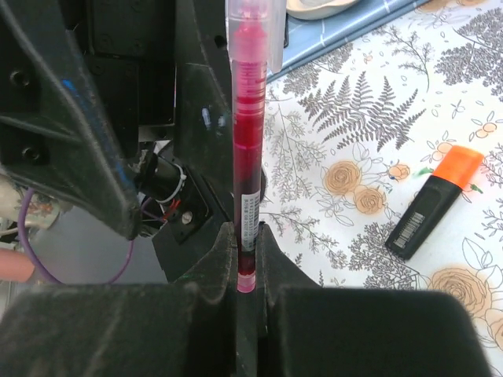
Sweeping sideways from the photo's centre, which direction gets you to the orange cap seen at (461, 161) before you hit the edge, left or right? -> Right.
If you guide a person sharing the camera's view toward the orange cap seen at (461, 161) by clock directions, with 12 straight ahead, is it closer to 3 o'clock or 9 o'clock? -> 3 o'clock.
